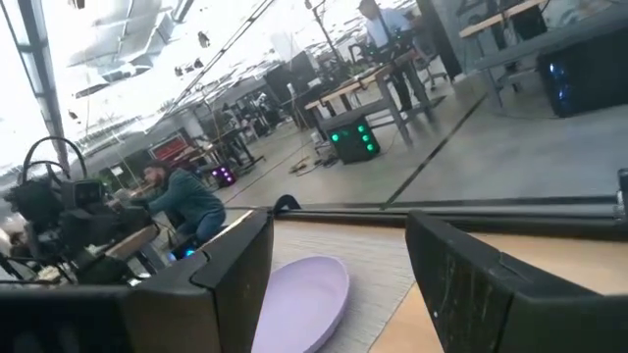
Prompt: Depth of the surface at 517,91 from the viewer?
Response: Around 3.36 meters

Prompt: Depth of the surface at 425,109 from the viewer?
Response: Around 4.17 meters

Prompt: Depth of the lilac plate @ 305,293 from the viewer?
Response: Around 0.45 meters

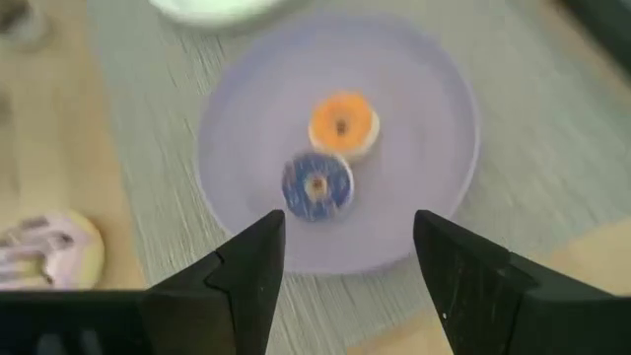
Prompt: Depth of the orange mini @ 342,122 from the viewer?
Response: Around 0.22 meters

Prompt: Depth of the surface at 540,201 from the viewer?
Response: Around 0.21 meters

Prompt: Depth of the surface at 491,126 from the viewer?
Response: Around 0.23 meters

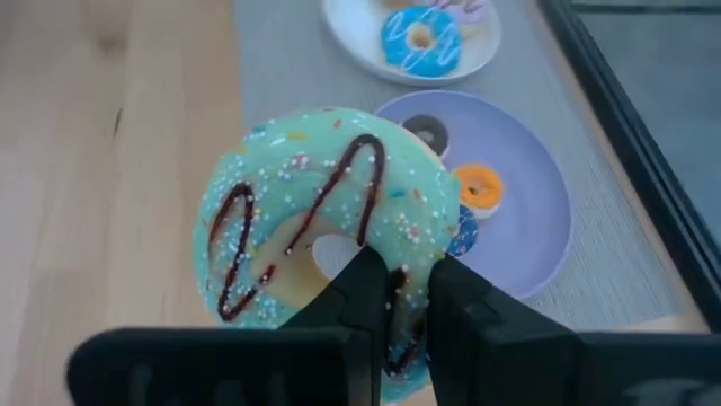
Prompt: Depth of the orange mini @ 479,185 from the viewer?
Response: Around 0.31 meters

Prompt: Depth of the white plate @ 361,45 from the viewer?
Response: Around 0.37 meters

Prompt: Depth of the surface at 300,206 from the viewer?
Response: Around 0.10 meters

